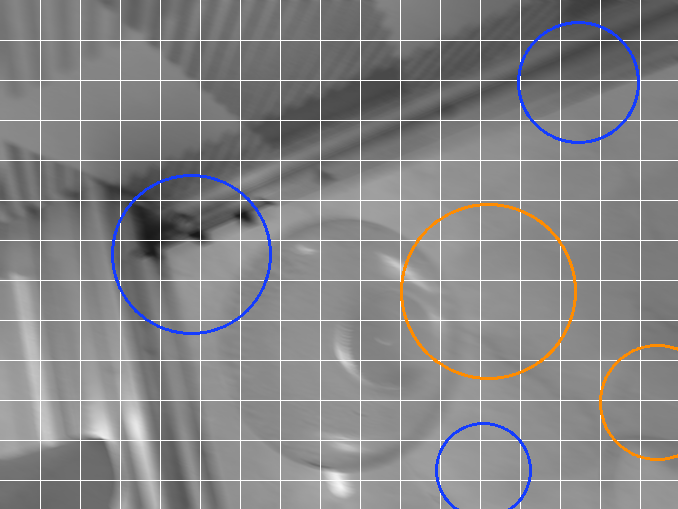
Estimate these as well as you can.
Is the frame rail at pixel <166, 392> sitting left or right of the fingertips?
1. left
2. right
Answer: 1
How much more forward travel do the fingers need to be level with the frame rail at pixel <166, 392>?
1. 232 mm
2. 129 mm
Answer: 2
